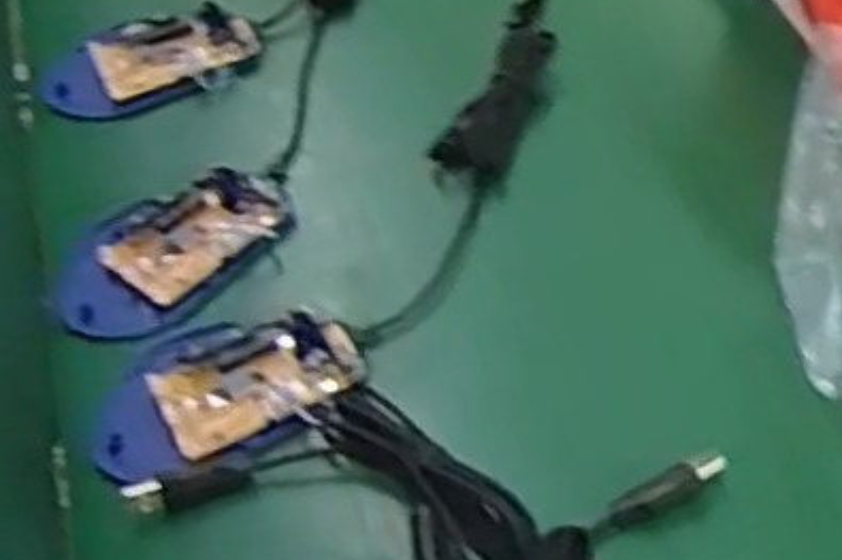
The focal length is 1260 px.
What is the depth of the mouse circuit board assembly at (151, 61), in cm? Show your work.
Edges: (43, 101), (257, 24)
Real size ~ 12.0 cm
Size in the image = sqrt((257 - 43)**2 + (101 - 24)**2) = 227 px
Distance = focal length * real size / size in the image = 1260 * 12.0 / 227 = 66.6 cm
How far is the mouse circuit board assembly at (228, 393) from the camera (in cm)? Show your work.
Edges: (89, 453), (363, 356)
Real size ~ 11.9 cm
Size in the image = sqrt((363 - 89)**2 + (453 - 356)**2) = 291 px
Distance = focal length * real size / size in the image = 1260 * 11.9 / 291 = 51.5 cm
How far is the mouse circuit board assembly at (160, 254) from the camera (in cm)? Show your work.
Edges: (62, 324), (278, 181)
Real size ~ 11.7 cm
Size in the image = sqrt((278 - 62)**2 + (324 - 181)**2) = 259 px
Distance = focal length * real size / size in the image = 1260 * 11.7 / 259 = 56.9 cm
